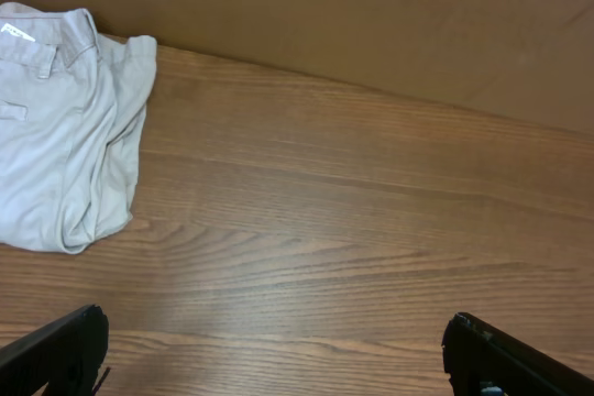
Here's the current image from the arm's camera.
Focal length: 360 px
Q: Which way is the cloth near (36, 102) from the gripper, left or right?
A: left
Q: How much more forward travel do the fingers need to be level with the cloth (m)? A rough figure will do. Number only.
A: 0.33
